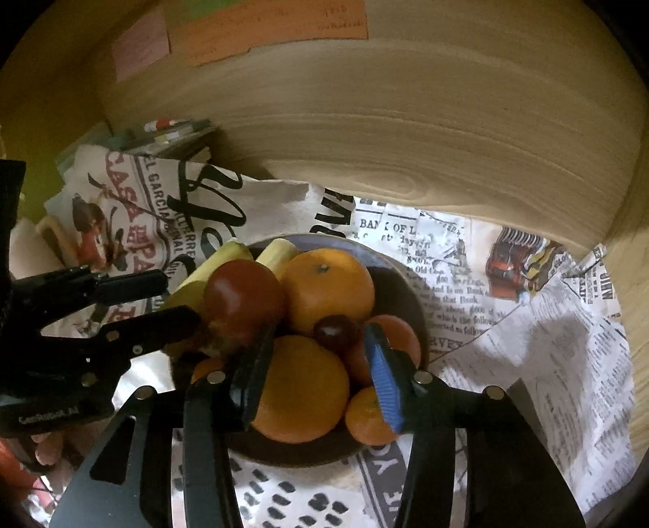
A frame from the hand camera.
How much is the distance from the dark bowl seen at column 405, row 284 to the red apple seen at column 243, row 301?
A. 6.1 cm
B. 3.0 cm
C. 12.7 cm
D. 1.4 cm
C
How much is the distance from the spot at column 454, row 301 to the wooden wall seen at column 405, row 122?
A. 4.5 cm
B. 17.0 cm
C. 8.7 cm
B
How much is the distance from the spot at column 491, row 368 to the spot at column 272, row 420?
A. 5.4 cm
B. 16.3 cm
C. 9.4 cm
B
